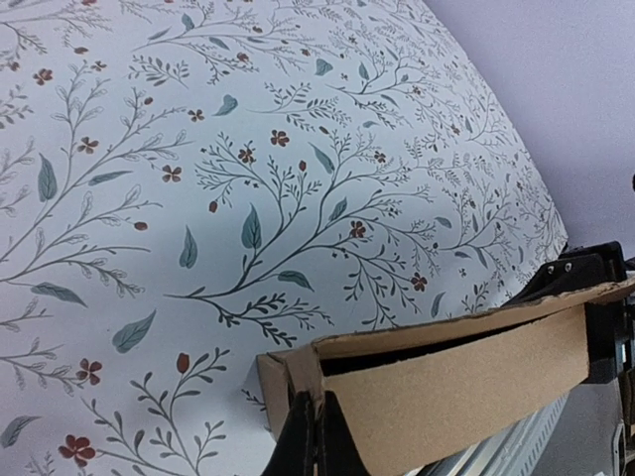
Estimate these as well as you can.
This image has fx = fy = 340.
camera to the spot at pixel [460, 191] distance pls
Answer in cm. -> 36.8
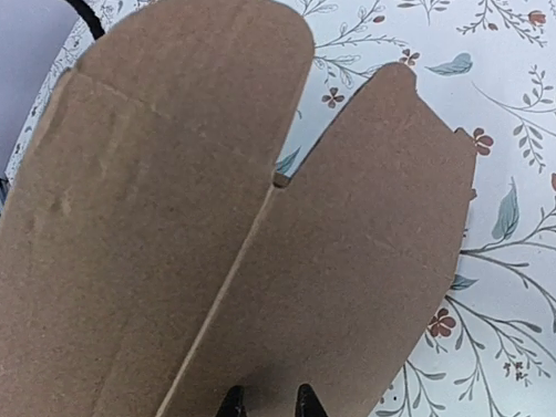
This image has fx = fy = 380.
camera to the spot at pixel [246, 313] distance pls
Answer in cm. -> 9.4
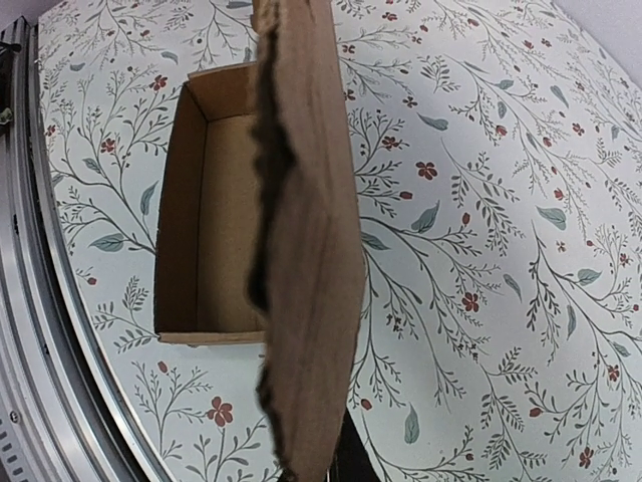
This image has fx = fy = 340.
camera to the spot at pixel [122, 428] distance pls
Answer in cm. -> 19.1
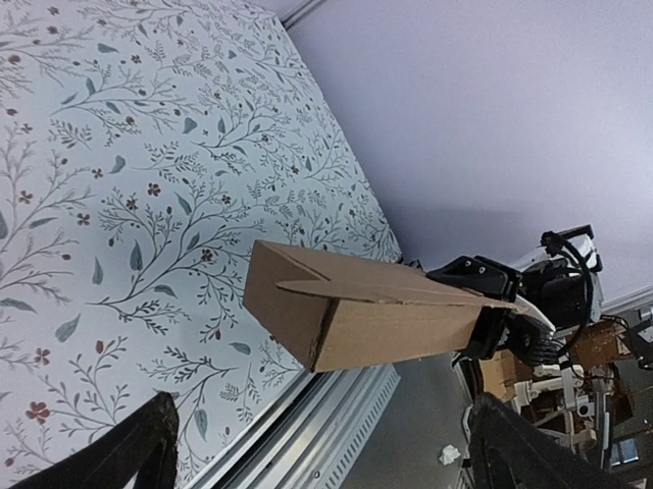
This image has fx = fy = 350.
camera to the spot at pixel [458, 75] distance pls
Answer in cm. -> 68.5
